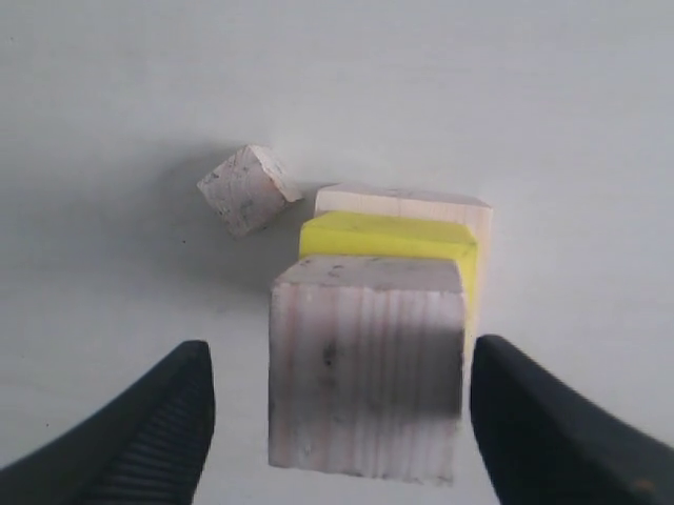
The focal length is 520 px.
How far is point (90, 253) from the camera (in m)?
0.359
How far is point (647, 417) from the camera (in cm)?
30.0
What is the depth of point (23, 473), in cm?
6.8
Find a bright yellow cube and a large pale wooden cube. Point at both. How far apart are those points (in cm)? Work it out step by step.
Bright yellow cube: pixel (350, 234), depth: about 17.8 cm
Large pale wooden cube: pixel (365, 328), depth: about 12.1 cm
Difference across the image: about 2.2 cm
Depth difference = 17.8 - 12.1 = 5.7 cm
Straight-line distance = sqrt(difference across the image^2 + depth difference^2) = sqrt(2.2^2 + 5.7^2) = 6.1 cm
